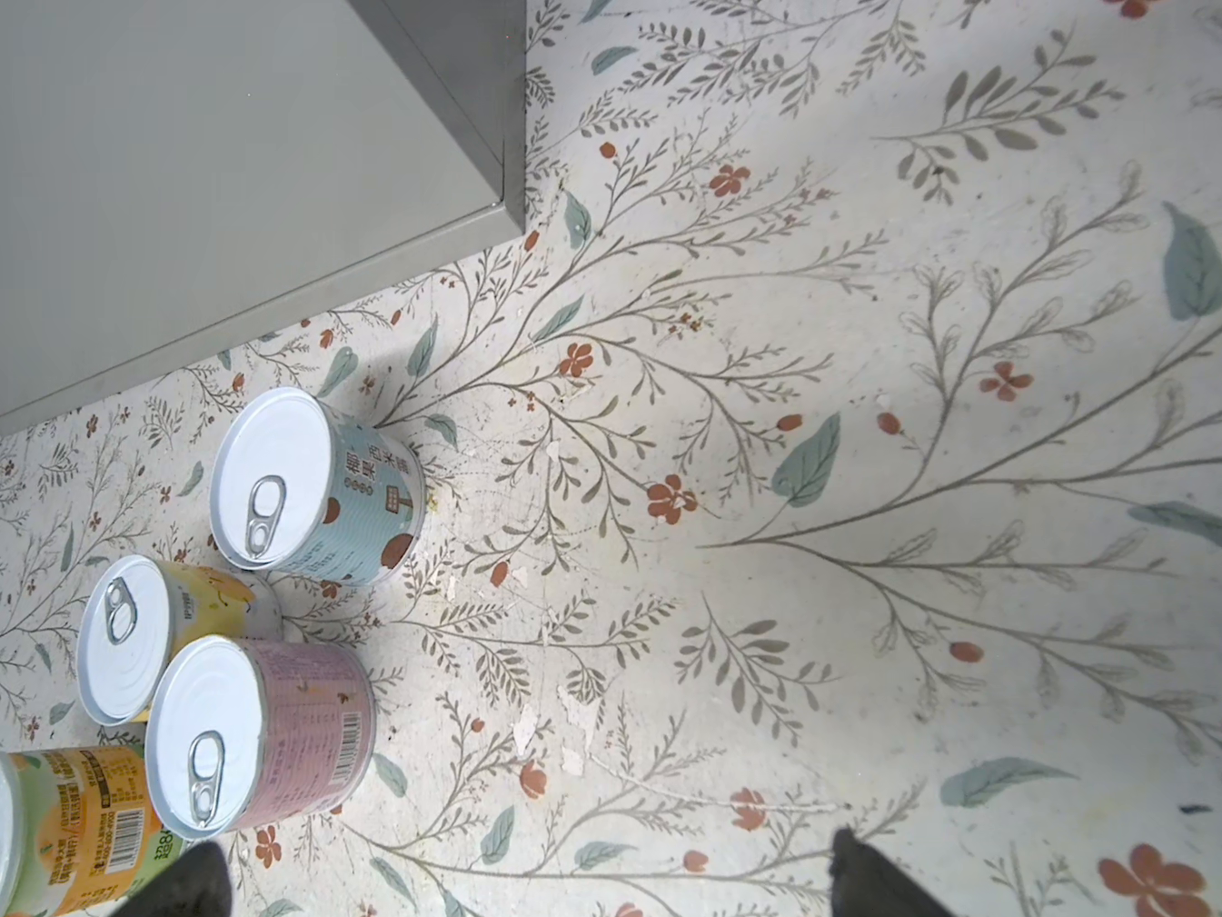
The range from the camera to the white-lidded can at column 265, row 715 is 9.2 in.
Based on the photo, the length of the white-lidded can at column 265, row 715 is estimated at 3.8 in.
